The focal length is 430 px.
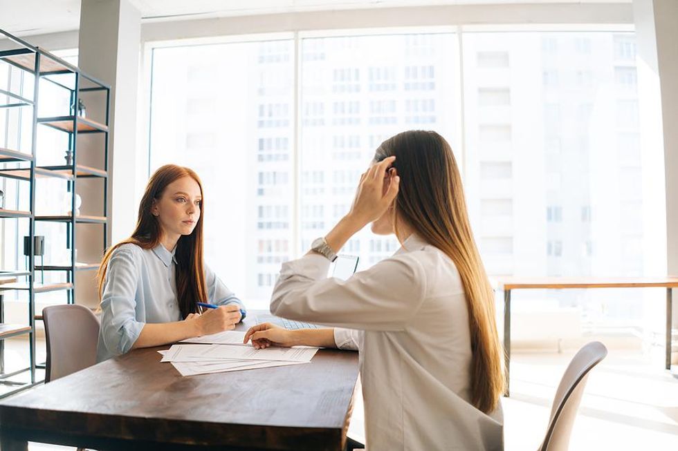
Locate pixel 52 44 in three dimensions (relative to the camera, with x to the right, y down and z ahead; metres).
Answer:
(-2.91, -1.84, 4.38)

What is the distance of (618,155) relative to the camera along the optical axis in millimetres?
3932

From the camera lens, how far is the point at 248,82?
13.7 feet

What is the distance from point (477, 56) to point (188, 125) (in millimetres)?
2852

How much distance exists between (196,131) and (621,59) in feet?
13.3

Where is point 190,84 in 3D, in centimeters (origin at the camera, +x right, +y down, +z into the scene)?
(-147, -140, 428)

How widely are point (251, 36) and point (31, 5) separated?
6.47 feet

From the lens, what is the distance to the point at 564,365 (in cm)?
333

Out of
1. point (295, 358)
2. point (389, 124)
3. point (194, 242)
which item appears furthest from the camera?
point (389, 124)

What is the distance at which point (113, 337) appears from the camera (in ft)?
3.97

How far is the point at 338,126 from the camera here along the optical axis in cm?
410

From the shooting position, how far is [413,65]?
4.07 meters

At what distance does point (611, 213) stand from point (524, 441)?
267 cm

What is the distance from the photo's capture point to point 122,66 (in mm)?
3777

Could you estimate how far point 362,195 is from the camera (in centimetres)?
94

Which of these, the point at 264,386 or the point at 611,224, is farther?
the point at 611,224

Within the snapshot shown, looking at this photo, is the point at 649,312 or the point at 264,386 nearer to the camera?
the point at 264,386

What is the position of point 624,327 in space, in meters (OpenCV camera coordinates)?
(2.57, 0.92, 3.88)

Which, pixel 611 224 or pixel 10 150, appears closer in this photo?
pixel 10 150

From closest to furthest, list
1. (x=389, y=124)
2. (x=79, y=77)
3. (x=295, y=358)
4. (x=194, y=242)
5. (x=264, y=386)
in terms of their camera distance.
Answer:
(x=264, y=386) < (x=295, y=358) < (x=194, y=242) < (x=79, y=77) < (x=389, y=124)

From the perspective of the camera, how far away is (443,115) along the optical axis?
405cm

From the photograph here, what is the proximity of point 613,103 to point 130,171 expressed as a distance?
14.5 ft

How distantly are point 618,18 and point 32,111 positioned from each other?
15.8 ft
